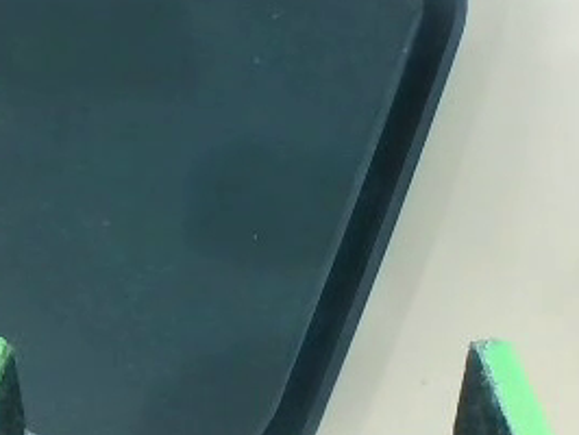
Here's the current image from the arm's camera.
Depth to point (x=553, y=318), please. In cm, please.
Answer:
30.9 centimetres.
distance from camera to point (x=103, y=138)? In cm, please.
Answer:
27.8 centimetres.
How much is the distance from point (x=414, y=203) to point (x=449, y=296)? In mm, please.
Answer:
39 millimetres.
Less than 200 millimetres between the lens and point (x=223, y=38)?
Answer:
No.
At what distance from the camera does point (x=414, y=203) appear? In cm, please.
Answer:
30.0 centimetres.
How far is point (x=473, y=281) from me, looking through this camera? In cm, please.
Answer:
30.4 centimetres.
